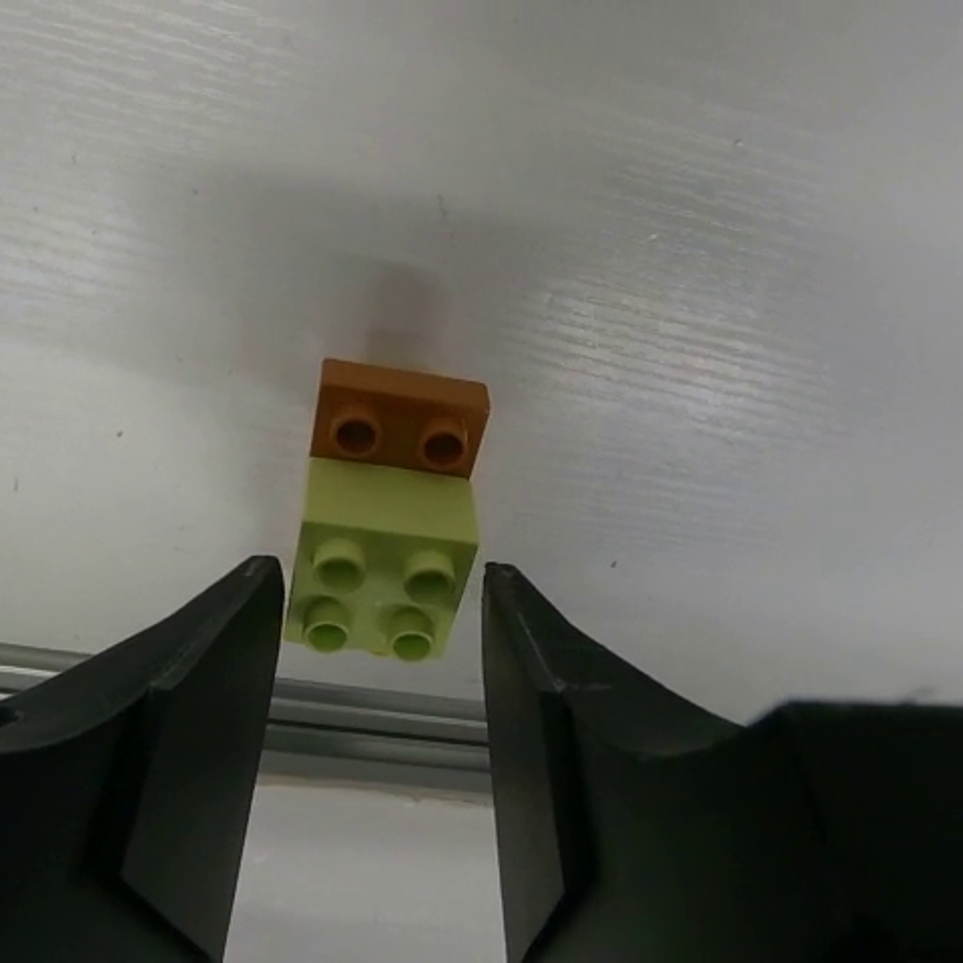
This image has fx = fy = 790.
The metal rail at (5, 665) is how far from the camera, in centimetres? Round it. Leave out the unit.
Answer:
23
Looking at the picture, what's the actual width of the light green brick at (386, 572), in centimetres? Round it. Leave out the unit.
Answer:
3
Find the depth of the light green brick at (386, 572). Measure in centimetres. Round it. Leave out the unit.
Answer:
14
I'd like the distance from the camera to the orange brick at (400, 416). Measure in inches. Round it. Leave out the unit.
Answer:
6
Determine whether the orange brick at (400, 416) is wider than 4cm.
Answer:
no
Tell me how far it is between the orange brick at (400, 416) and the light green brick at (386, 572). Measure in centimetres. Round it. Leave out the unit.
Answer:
3
